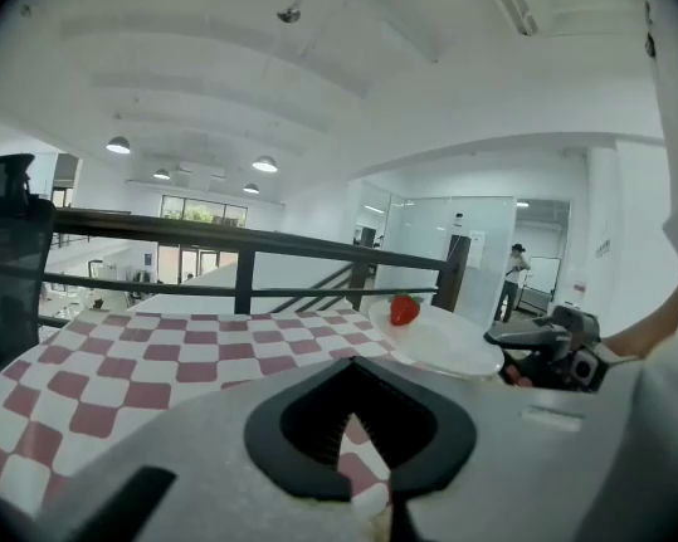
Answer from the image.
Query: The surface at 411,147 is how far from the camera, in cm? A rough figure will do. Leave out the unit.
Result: 203
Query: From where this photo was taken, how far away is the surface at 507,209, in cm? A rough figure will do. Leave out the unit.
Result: 268
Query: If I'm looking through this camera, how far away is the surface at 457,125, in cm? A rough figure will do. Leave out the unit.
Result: 151
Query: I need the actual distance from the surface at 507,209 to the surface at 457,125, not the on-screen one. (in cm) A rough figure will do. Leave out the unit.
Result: 222
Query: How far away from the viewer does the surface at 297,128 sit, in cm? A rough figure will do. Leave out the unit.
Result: 388
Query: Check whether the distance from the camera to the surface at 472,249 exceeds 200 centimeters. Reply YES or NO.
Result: YES
